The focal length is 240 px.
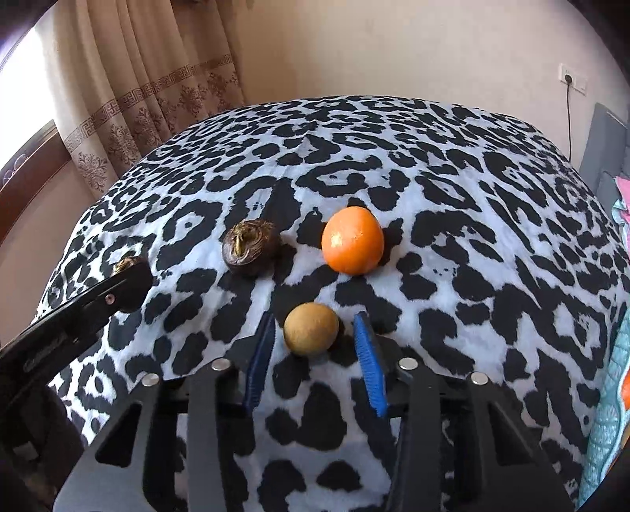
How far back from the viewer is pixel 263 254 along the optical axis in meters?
0.15

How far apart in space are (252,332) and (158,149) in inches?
16.18

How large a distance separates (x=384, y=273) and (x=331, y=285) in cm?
3.3

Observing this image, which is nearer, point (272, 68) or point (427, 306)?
point (427, 306)

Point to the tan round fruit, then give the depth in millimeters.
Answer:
(311,329), 110 millimeters

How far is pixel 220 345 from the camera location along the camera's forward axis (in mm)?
132

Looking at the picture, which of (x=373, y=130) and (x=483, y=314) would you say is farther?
(x=373, y=130)

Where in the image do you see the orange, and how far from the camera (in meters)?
(352, 240), 0.129 meters

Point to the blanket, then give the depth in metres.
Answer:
(433, 197), 0.168 metres

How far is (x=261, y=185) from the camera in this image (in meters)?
0.21

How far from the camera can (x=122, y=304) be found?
10.6 centimetres

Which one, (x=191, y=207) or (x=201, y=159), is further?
(x=201, y=159)

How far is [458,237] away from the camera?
0.473 feet

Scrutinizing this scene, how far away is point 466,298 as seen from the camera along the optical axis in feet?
0.39

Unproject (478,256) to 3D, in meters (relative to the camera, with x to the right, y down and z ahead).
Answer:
(0.110, -0.002, 0.133)

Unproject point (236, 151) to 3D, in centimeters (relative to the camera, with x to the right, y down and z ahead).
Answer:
(-9.5, -13.5, 27.3)

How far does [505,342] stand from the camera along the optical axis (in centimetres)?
9.8

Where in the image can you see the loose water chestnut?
(251, 248)

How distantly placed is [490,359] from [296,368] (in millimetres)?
107

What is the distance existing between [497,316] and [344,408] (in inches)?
3.99

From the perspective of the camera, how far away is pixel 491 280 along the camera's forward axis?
122 mm
